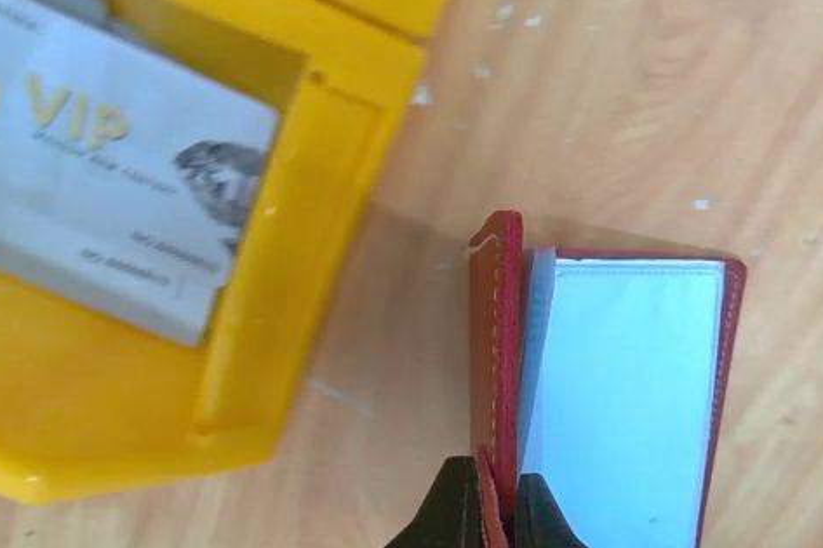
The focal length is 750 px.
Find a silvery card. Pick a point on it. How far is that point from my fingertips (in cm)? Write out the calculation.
Where the fingertips would meet: pixel (505, 482), depth ≈ 14.9 cm
Silvery card: pixel (98, 145), depth ≈ 20.0 cm
Forward = object depth − fingertip depth = 20.0 − 14.9 = 5.1 cm
Right of the fingertips ≈ -11.0 cm
Down from the fingertips ≈ -8.4 cm
Distance = √(forward² + right² + down²) = √(5.1² + (-11.0)² + (-8.4)²) = 14.8 cm
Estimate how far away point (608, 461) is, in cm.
21.5
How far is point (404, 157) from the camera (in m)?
0.208
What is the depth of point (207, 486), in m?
0.251
